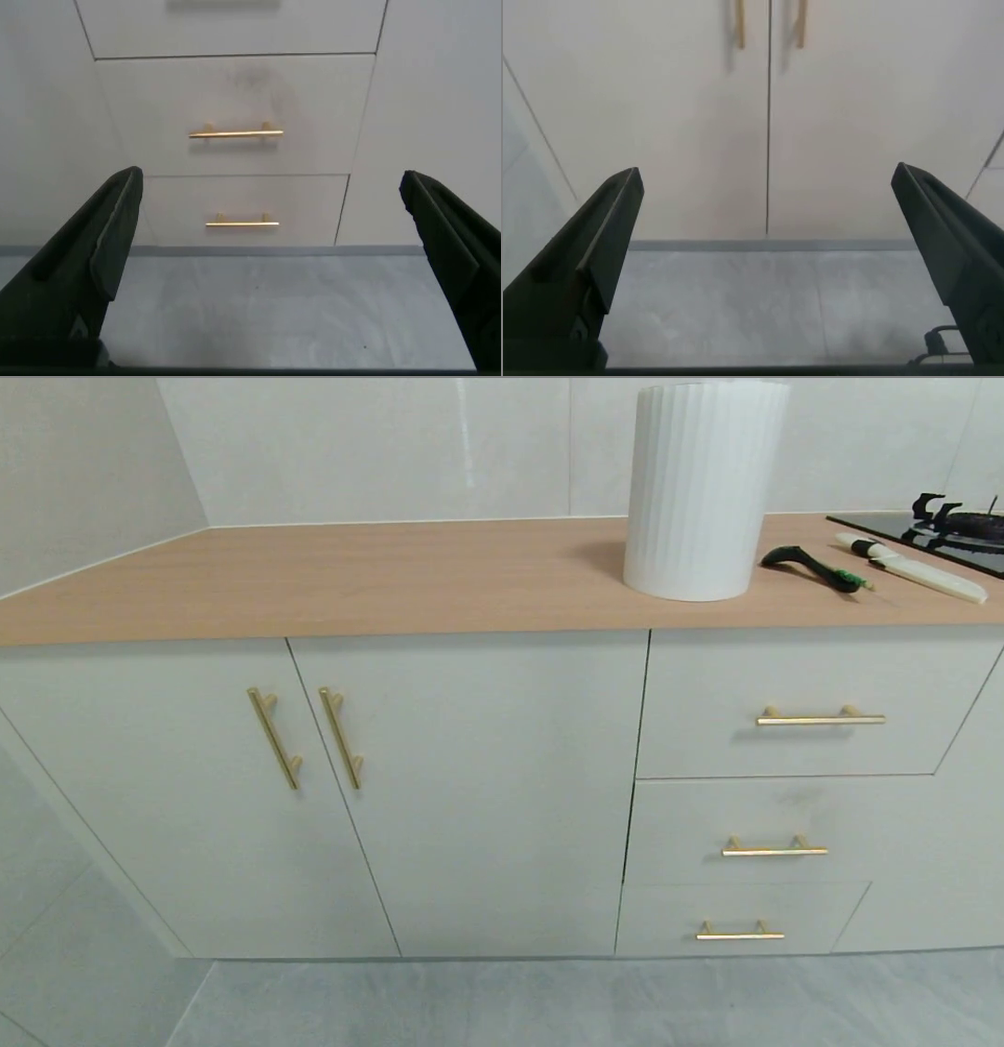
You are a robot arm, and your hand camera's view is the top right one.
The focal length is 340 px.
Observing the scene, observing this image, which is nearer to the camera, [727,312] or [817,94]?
[817,94]

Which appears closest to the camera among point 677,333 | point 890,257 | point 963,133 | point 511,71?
point 511,71

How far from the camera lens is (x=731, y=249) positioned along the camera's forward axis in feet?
2.82

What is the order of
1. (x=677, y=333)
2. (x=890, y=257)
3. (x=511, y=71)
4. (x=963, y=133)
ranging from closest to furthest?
(x=511, y=71) < (x=963, y=133) < (x=677, y=333) < (x=890, y=257)

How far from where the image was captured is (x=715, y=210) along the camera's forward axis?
703mm

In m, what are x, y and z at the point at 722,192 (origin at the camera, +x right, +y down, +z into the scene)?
(-0.065, 0.010, 0.669)

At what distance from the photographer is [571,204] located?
68.4 centimetres

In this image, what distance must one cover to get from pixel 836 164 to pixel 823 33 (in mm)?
238

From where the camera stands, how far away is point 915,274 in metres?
0.82

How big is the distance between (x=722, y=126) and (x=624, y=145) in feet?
0.60

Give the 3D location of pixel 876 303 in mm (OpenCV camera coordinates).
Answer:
(276, 263, 763)

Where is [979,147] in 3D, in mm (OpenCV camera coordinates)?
(398, -71, 599)

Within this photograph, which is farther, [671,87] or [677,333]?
[677,333]

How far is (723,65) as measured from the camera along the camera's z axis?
496mm

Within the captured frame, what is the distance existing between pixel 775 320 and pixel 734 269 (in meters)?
0.16

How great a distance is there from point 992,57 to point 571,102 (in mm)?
645

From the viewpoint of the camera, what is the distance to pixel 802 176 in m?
0.64

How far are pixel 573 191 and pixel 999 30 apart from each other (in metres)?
0.76

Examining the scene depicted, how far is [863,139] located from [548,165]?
0.58 m

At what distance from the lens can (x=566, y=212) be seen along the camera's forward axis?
696 mm

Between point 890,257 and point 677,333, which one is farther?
point 890,257

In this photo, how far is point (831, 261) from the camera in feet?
2.77

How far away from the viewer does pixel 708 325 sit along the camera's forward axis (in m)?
0.73
